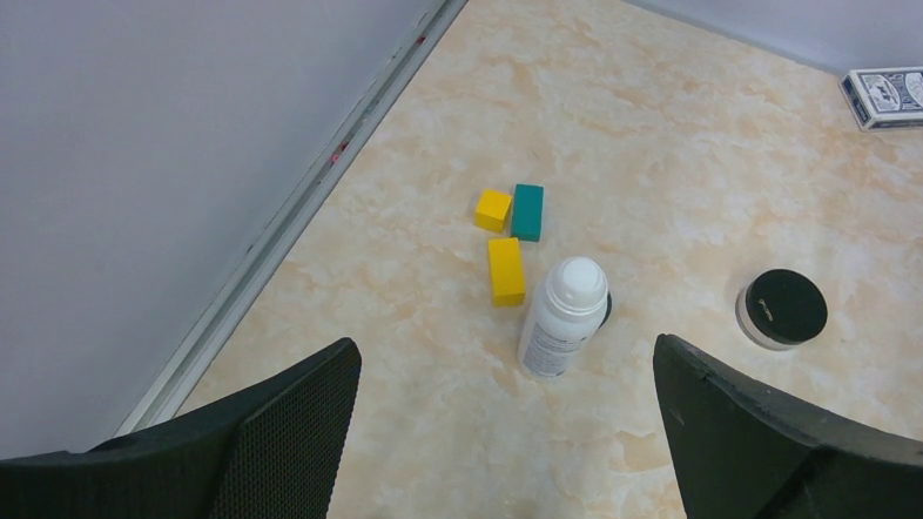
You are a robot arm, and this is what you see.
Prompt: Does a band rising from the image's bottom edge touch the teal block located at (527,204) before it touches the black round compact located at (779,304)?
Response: no

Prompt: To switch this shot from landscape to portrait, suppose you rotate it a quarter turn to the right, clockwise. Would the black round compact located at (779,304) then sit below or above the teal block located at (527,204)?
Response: below

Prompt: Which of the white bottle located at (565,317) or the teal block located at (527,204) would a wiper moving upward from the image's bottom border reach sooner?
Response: the white bottle

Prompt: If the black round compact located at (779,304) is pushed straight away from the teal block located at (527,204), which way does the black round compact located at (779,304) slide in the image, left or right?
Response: right

